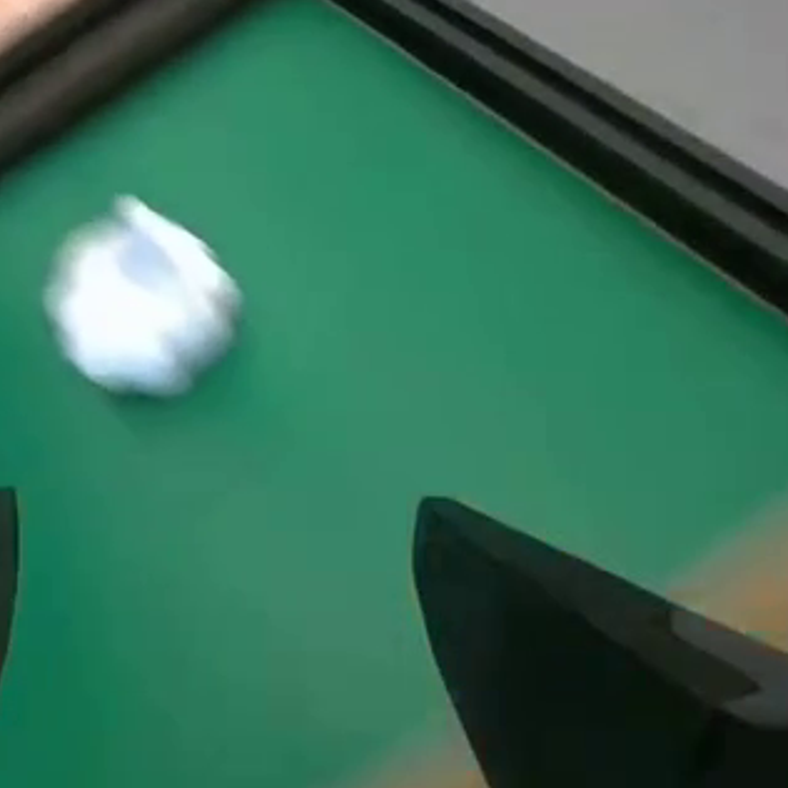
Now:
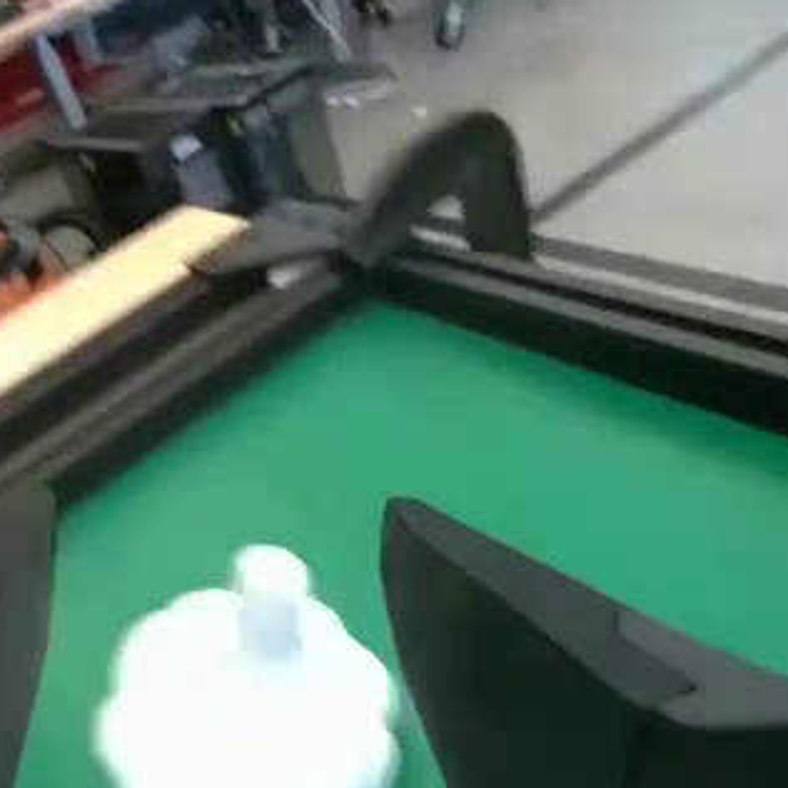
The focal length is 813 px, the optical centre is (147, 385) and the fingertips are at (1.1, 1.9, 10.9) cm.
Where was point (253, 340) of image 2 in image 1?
[203, 20]
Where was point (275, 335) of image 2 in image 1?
[216, 15]
